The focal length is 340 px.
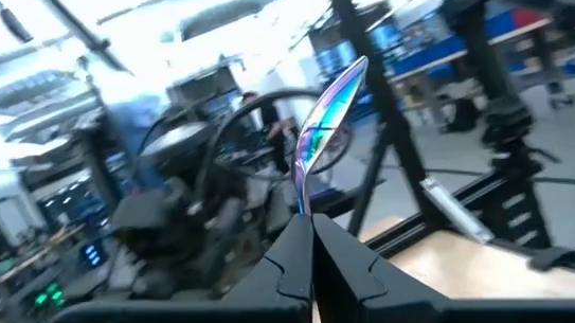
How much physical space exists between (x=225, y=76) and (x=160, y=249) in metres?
4.713

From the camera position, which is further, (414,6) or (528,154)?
(414,6)

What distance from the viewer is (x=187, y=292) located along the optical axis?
0.819 ft

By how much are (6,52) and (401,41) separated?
445.5 centimetres

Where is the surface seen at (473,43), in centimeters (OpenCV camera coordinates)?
(36.7, -23.2, 68.8)

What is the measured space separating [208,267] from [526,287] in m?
0.422

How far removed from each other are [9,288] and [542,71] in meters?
6.140

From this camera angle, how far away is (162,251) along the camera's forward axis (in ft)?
0.825

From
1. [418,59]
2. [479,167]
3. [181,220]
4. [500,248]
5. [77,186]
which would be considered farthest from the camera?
[77,186]

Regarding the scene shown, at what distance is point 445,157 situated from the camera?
12.214 ft

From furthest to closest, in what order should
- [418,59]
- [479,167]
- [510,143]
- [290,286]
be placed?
[418,59]
[479,167]
[510,143]
[290,286]

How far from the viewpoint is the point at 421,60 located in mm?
4235

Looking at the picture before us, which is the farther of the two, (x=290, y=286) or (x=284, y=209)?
(x=284, y=209)

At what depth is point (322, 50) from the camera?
4853 mm

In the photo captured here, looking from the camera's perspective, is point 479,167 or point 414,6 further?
point 414,6

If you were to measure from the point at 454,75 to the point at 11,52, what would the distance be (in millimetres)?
4810

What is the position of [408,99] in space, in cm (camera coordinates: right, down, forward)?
(186.1, -96.6, 537.9)

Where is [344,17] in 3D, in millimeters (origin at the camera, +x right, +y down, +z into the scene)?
(103, -262, 629)

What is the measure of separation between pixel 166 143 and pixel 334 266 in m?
0.251

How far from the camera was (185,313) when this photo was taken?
0.035 meters

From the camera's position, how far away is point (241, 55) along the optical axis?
15.519 ft

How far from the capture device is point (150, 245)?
9.79 inches

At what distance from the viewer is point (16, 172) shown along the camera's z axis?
4455 millimetres
